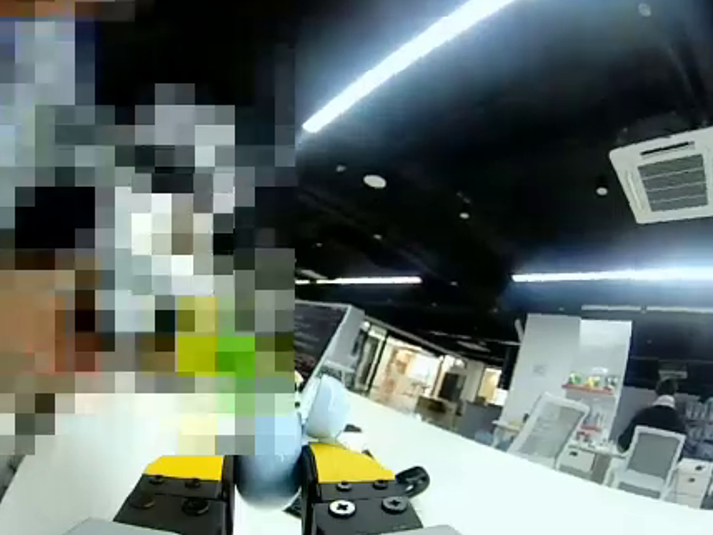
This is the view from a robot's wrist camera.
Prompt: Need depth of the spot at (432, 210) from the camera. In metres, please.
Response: 3.489 m

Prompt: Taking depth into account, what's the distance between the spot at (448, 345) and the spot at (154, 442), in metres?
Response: 5.585 m

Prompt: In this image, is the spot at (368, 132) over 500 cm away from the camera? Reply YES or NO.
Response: NO

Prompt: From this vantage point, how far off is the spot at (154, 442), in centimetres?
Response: 26.9 cm

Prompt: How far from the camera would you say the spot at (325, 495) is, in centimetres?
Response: 7.2 cm

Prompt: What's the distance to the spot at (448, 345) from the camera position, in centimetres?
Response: 547.6 cm

